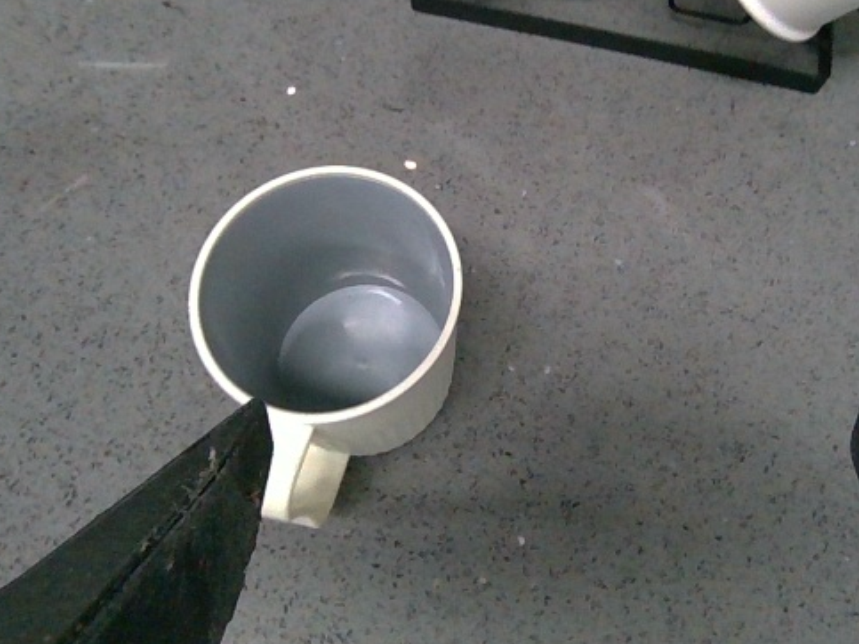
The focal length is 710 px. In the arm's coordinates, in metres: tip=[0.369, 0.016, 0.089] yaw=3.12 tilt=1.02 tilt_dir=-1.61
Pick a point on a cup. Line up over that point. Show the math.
Cup: pixel (324, 287)
Going straight down, the gripper lands at: (492, 557)
Error right in the picture ≈ -0.073 m
Error up in the picture ≈ 0.105 m
Picture right, in the arm's axes = (cos(yaw), sin(yaw)) = (cos(3.12), sin(3.12)) = (-1.000, 0.022)
Picture up, in the arm's axes = (-sin(yaw), cos(yaw)) = (-0.022, -1.000)
Move = error right × picture right + error up × picture up = -0.073 × (-1.000, 0.022) + 0.105 × (-0.022, -1.000) = (0.071, -0.107) m
Goal = tip + move = (0.369, 0.016) + (0.071, -0.107) = (0.440, -0.091) m
Distance to move = √(0.071² + (-0.107)²) = 0.128 m
Lined up before the move (within 0.02 m)? 0.128 ≥ 0.02, so no
